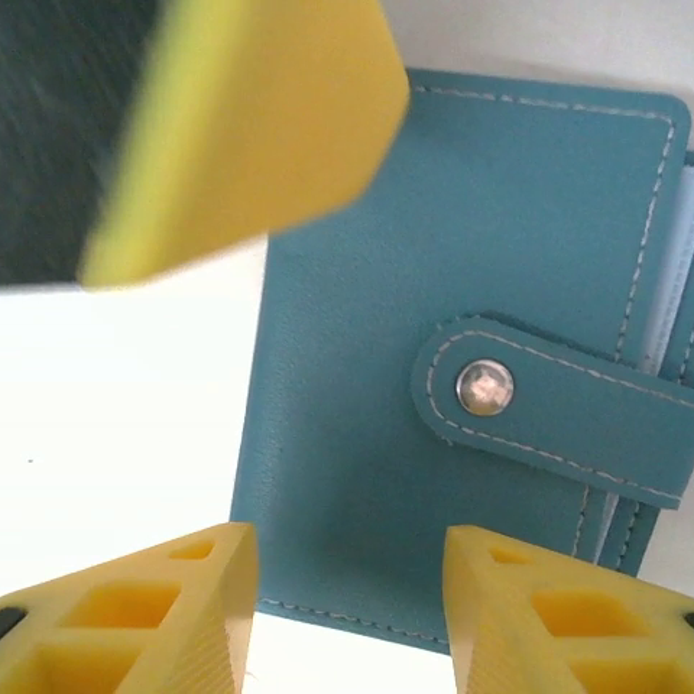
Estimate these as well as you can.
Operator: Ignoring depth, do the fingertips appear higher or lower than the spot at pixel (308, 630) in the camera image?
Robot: The fingertips are higher in the camera image.
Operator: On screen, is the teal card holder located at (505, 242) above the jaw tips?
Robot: Yes.
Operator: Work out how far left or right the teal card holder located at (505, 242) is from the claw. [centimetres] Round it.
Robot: Just about 3 centimetres to the right.
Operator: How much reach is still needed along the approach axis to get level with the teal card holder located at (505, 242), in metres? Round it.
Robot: Approximately 0.03 metres.
